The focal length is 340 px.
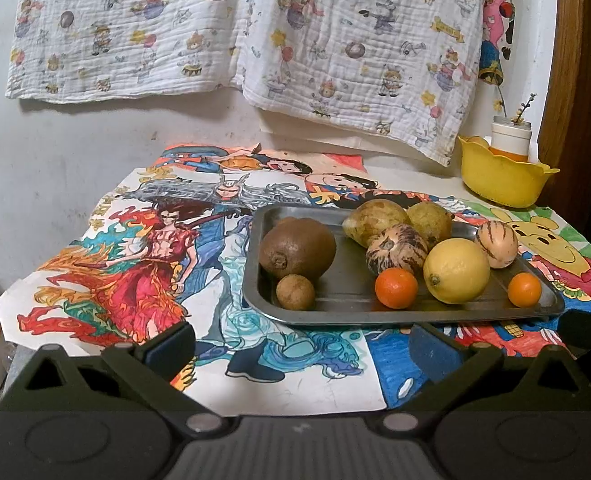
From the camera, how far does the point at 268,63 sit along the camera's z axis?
0.477 meters

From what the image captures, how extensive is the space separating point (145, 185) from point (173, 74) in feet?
0.808

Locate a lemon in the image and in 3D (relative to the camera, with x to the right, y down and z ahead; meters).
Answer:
[456,270], at (0.123, 0.023, 0.236)

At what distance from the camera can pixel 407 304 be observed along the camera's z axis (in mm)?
240

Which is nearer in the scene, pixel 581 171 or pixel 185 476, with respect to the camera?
pixel 185 476

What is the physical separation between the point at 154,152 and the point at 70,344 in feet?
1.710

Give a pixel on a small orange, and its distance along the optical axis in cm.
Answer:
(395, 289), 23.9 cm

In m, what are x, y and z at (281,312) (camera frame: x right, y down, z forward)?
(-0.009, 0.048, 0.215)

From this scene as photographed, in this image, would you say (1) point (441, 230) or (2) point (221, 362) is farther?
(1) point (441, 230)

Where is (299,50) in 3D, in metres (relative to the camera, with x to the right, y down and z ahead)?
(0.005, -0.317, 0.496)

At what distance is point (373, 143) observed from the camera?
24.49 inches

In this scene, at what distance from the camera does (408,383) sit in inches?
7.09

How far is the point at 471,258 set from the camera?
240mm

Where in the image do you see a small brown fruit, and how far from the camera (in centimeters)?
(295,292), 22.8 centimeters

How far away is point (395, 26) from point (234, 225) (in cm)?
47.9

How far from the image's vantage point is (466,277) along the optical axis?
0.234m

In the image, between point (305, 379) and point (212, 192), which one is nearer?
point (305, 379)

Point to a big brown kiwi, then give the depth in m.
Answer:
(297, 247), 0.246 m

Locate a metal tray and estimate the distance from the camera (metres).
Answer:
[542, 308], 0.239 metres

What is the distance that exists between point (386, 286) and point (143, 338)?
17.7cm

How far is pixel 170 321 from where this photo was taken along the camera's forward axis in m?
0.217

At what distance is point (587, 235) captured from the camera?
2.001ft
